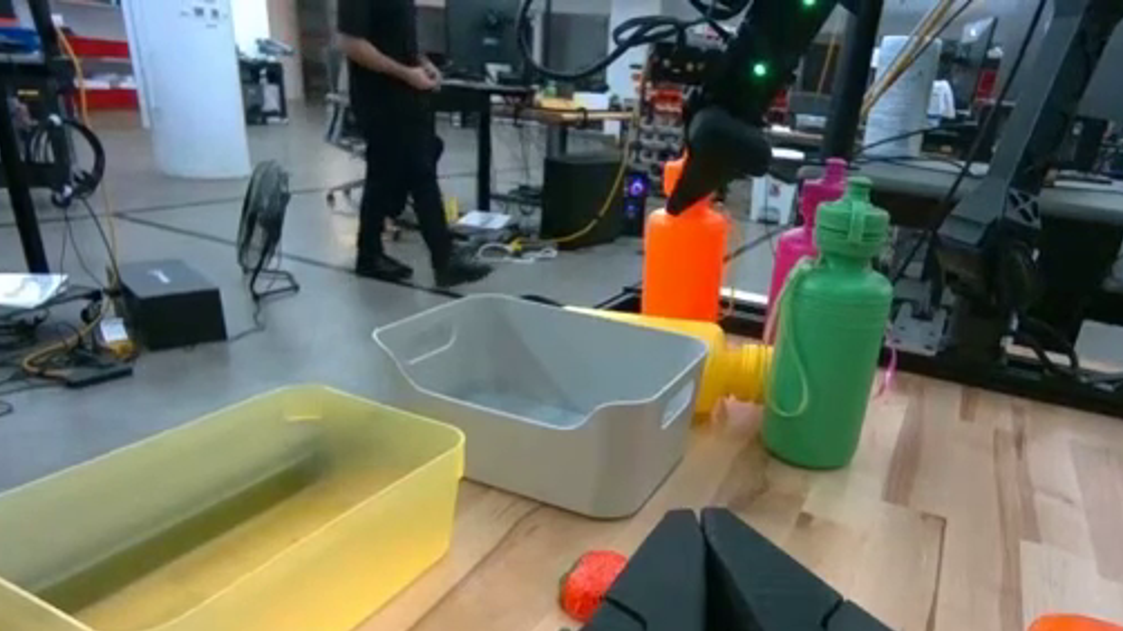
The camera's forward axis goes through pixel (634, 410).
(1) What are the camera-frame x, y, z coordinates of the green plastic squeeze bottle, in centimeters? The axes are x right, y down, z forward.
Solution: (12.9, -6.3, 46.7)
